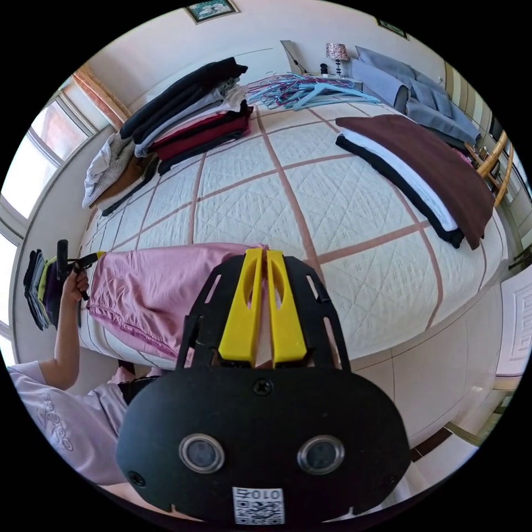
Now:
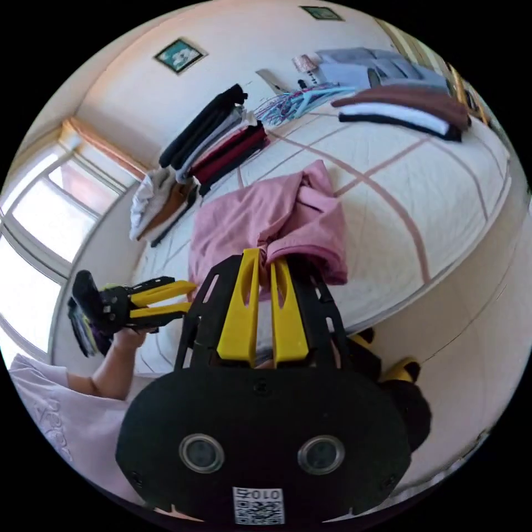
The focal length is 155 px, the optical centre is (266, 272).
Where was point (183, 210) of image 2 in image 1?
[138, 185]
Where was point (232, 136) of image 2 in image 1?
[206, 118]
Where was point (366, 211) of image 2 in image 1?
hidden
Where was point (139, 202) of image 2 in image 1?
[93, 176]
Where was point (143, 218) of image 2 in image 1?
[97, 188]
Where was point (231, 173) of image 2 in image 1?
[195, 158]
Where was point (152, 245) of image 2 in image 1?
[104, 214]
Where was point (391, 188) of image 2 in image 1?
[335, 290]
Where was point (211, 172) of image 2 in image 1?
[174, 152]
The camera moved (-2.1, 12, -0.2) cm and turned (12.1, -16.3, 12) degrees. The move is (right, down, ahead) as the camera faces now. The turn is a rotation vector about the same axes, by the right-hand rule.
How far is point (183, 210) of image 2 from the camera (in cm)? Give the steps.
Match in image 1: (138, 185)
Lens distortion: too large to triangulate
Depth by eye ≈ 50.8 cm
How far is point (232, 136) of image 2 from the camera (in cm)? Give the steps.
Match in image 1: (206, 118)
Lens distortion: too large to triangulate
Depth by eye ≈ 32.6 cm
